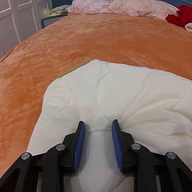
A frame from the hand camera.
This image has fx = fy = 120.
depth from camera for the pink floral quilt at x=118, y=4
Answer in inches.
Approximately 33.6 in.
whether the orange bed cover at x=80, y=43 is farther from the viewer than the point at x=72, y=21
No
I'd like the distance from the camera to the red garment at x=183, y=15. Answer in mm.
713 mm or so.
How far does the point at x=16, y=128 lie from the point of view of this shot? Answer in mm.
It's about 167 mm away.
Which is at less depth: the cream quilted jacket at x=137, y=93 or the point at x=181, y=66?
the cream quilted jacket at x=137, y=93
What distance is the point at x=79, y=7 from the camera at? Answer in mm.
Maybe 956 mm.
